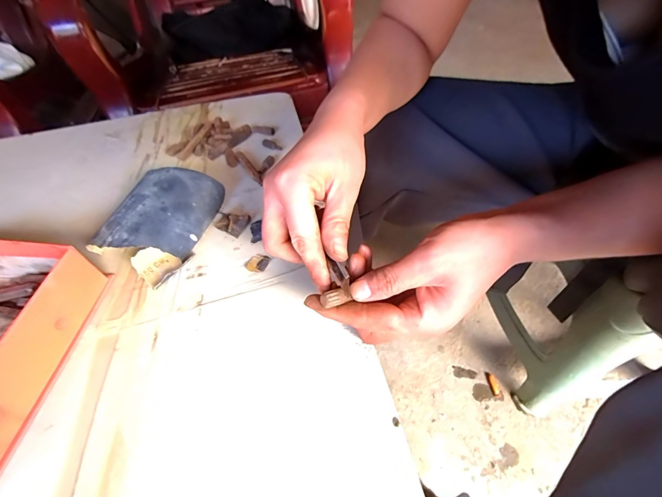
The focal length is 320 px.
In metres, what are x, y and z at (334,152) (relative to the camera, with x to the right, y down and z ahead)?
(0.002, -0.070, 0.234)

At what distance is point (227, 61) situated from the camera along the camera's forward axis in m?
1.083

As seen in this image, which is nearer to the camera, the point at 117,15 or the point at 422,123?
the point at 422,123

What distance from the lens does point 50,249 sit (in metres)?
0.275

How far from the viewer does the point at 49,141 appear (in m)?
0.485

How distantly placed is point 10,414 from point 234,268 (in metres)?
0.182

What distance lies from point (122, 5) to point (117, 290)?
166.8cm

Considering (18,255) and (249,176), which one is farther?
(249,176)

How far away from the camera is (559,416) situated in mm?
604

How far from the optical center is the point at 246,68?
1014 mm

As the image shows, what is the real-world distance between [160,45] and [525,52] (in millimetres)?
1614

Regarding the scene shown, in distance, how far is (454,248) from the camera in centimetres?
20.0

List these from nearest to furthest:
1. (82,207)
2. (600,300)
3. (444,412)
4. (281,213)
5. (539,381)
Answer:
(281,213) < (82,207) < (600,300) < (539,381) < (444,412)

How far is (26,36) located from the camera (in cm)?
109.7

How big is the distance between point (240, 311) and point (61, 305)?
13.9 cm

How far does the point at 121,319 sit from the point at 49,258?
3.41 inches

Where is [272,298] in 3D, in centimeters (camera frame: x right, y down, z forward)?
(-5.3, 4.5, 28.9)

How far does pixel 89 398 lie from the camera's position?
0.787 ft

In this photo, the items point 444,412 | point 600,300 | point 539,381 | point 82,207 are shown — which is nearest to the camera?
point 82,207

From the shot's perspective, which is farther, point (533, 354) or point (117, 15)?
point (117, 15)

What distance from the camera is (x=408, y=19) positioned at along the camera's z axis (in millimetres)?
334

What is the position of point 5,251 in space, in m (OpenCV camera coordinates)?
(-0.289, 0.003, 0.284)

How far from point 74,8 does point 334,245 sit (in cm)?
90.6
